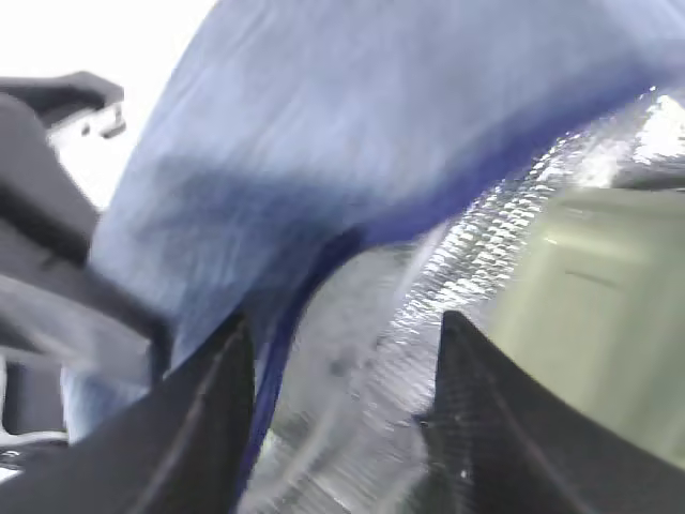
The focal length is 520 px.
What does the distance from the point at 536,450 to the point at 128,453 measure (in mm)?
52

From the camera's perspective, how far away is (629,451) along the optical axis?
0.069m

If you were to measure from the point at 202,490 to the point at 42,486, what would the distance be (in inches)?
1.15

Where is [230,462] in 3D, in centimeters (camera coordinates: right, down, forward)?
(-2.2, 4.4, 10.3)

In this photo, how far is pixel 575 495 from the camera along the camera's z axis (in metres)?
0.058

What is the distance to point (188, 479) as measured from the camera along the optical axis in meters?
0.076

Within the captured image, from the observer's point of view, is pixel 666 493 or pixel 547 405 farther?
pixel 547 405

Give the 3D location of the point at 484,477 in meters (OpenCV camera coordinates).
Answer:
(0.023, 0.039, 0.086)

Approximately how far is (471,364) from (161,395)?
0.052 meters

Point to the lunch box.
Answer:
(599, 322)

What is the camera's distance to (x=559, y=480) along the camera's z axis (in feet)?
0.200

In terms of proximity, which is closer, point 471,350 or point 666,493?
point 666,493

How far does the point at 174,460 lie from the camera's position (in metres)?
0.070

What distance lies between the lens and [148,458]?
0.219 feet

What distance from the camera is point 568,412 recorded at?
80 millimetres

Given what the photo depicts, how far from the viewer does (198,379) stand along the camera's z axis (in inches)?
3.46
